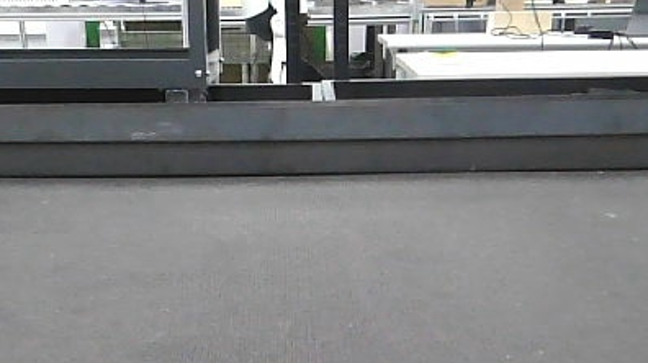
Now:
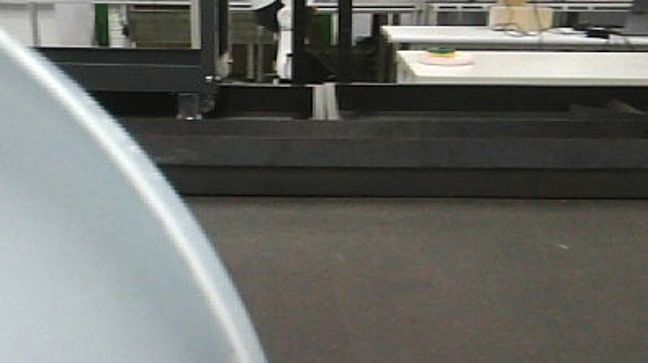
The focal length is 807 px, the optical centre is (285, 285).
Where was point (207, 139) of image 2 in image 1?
[193, 112]
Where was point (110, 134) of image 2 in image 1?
moved
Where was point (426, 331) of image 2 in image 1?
[463, 305]
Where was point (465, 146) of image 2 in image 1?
[487, 112]
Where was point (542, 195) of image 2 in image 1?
[576, 167]
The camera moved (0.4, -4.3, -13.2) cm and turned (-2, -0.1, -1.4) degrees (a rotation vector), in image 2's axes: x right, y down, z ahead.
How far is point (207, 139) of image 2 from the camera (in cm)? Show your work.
In image 1: (193, 112)
Lens distortion: small
Without the rotation = (193, 112) rotated by (2, 0.1, 1.4) degrees = (198, 80)
Disparity in y = 80 - 139 = -59 px
Pixels from centre = 80 - 285 = -205 px
Depth = (focal length * move down - pixels from centre * move ahead) / disparity = (807 * (-4.3) - (-205) * (-13.2)) / (-59) = (-3470.1 - 2706) / (-59) = -6176.1 / (-59) = 104.7 cm
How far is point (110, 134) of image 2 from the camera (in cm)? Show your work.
In image 1: it moved, so can't triangulate
Depth: about 11.7 cm
